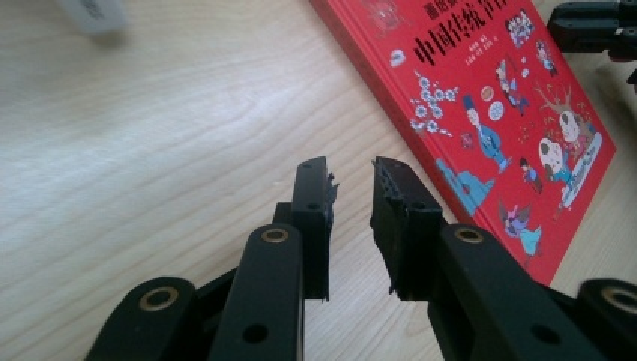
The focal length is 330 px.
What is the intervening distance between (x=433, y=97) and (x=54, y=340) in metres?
0.197

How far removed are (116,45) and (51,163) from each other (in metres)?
0.050

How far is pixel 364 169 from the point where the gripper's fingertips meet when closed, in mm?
54

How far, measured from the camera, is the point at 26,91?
109mm

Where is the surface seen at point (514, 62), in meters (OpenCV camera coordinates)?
(0.139, -0.084, 0.229)

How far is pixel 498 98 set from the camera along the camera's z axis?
0.213m

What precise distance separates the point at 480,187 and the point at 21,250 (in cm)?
21.0

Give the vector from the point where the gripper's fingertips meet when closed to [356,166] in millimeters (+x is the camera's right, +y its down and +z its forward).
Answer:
(9, -9, 50)

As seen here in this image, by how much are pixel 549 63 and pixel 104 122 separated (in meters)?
0.295

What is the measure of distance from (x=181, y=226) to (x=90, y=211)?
0.029 m

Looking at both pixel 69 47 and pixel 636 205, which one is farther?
pixel 636 205

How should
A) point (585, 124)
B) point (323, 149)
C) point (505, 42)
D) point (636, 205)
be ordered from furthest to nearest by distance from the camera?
point (636, 205)
point (585, 124)
point (505, 42)
point (323, 149)

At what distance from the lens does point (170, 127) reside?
12.7cm

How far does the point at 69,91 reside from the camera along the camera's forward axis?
11.4 cm

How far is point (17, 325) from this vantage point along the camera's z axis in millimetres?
98

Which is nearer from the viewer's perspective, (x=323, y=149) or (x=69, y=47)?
(x=69, y=47)

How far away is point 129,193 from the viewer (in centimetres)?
11.7

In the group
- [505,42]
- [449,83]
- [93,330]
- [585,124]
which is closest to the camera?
[93,330]

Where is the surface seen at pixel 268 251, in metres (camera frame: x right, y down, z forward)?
(-0.010, 0.014, 0.062)

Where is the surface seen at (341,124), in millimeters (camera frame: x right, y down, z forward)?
(12, -28, 163)

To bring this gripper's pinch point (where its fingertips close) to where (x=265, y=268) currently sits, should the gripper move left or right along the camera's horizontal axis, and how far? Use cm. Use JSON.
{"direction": "left", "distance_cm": 1.9}

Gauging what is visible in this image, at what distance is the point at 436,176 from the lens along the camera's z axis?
0.183 metres

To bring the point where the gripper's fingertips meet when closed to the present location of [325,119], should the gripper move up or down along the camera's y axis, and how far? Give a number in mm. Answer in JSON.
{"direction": "up", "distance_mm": 32}

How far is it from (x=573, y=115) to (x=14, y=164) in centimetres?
33.4

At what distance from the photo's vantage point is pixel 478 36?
216mm

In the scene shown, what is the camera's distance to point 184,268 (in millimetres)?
120

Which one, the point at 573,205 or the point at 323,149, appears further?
the point at 573,205
